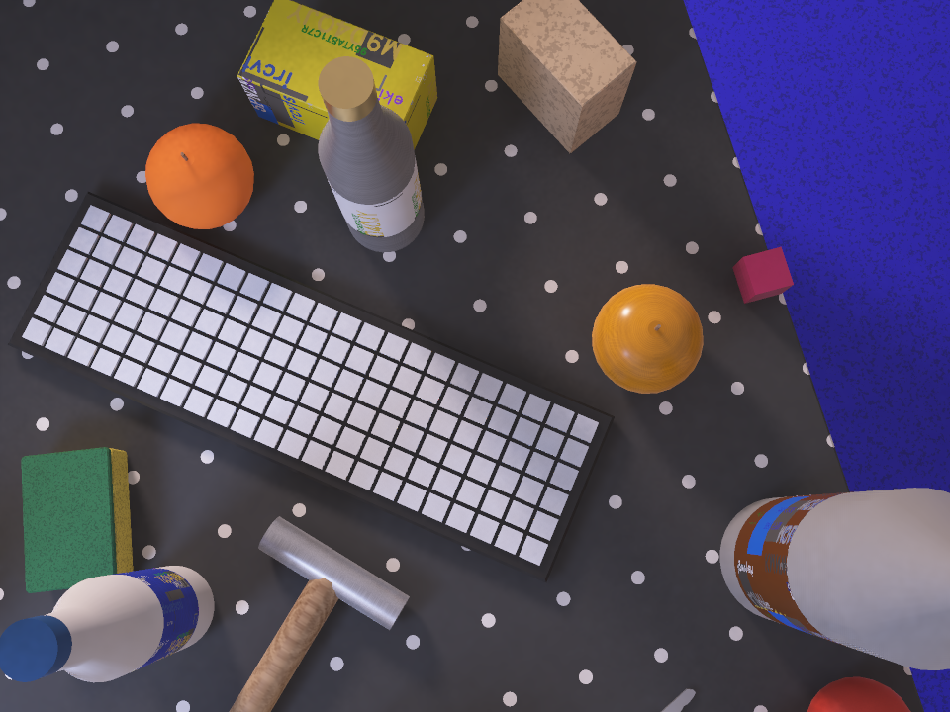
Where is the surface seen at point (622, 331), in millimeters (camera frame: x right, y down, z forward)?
(102, -17, 668)

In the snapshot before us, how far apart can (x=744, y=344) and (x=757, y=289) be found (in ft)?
0.15

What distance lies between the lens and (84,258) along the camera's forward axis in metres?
0.73

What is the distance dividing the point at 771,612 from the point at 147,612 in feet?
1.27

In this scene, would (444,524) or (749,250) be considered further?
(749,250)

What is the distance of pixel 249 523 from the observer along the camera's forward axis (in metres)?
0.71

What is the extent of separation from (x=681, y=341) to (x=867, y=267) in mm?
876

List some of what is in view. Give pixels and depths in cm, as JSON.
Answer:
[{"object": "bottle", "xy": [368, 159], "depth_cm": 58.4}, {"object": "box", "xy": [309, 47], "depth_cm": 69.7}]

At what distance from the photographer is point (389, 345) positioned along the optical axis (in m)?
0.72

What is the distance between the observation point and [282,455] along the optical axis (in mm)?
707

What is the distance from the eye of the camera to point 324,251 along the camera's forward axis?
74.7 cm

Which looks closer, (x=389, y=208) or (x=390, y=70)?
(x=389, y=208)

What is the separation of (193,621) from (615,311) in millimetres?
355

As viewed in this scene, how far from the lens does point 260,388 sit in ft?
2.35

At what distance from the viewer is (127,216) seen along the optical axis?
737 millimetres

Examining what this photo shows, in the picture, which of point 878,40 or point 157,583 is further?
point 878,40

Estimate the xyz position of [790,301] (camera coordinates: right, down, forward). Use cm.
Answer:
(45.7, -8.0, 141.0)

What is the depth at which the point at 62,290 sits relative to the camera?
72.5cm
